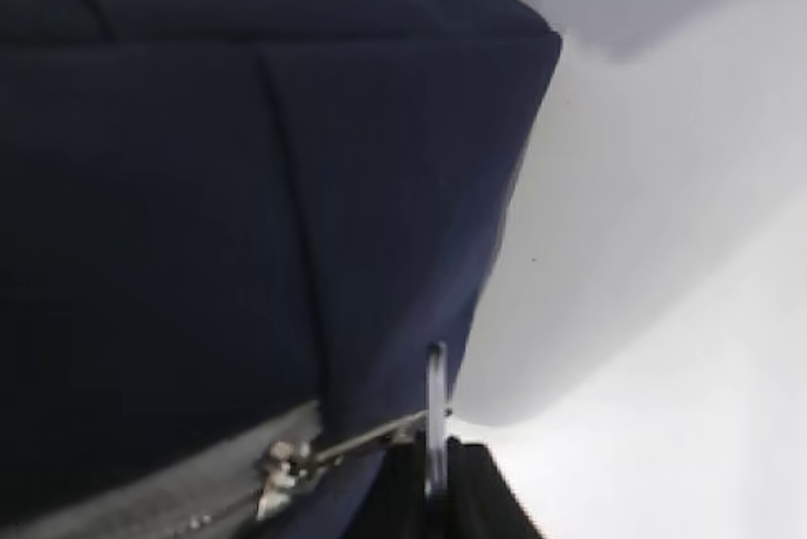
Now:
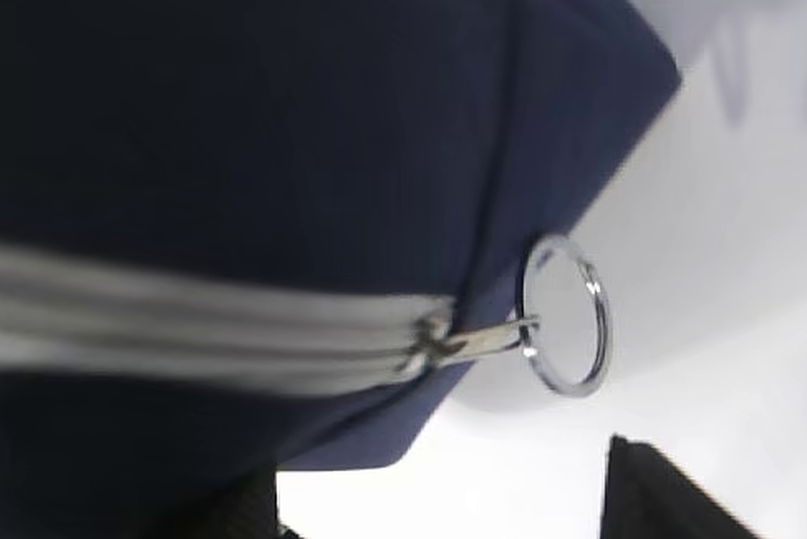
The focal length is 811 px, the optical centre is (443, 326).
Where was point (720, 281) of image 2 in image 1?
[683, 224]
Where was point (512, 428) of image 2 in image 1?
[534, 436]
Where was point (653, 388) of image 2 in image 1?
[656, 356]
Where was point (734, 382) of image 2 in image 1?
[736, 325]
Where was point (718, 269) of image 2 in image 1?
[677, 212]
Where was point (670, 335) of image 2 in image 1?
[653, 296]
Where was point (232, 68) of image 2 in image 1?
out of view
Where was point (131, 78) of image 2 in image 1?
out of view
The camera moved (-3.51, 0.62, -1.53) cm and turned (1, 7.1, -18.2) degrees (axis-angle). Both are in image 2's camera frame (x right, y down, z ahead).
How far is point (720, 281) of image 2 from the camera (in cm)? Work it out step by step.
In image 1: (683, 224)
Lens distortion: small
Corrected for the turn = (683, 224) rotated by (-1, -7.1, 18.2) degrees = (595, 303)
Disparity in x = 595 − 720 = -125 px
Pixels from centre = 595 − 443 = 152 px
Depth = (focal length × move right − pixels from centre × move ahead) ÷ disparity = (811 × (-3.51) − 152 × (-1.53)) ÷ (-125) = (-2846.61 − (-232.56)) ÷ (-125) = -2614.05 ÷ (-125) = 20.9 cm
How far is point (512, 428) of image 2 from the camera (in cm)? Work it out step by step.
In image 1: (534, 436)
Lens distortion: small
Corrected for the turn = (534, 436) rotated by (-1, -7.1, 18.2) degrees = (394, 457)
Disparity in x = 394 − 512 = -118 px
Pixels from centre = 394 − 443 = -49 px
Depth = (focal length × move right − pixels from centre × move ahead) ÷ disparity = (811 × (-3.51) − (-49) × (-1.53)) ÷ (-118) = (-2846.61 − 74.97) ÷ (-118) = -2921.58 ÷ (-118) = 24.8 cm
